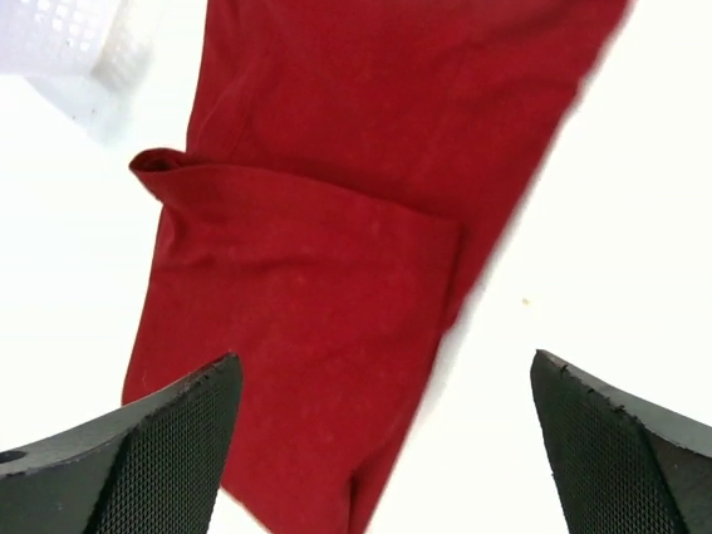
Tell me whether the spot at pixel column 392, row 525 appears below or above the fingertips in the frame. The spot at pixel column 392, row 525 appears below the fingertips in the frame.
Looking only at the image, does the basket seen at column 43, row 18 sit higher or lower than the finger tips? The basket seen at column 43, row 18 is higher in the image.
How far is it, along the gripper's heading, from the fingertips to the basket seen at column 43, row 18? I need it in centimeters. Approx. 30.2 centimeters.
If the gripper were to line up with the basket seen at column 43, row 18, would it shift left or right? Left, no doubt.
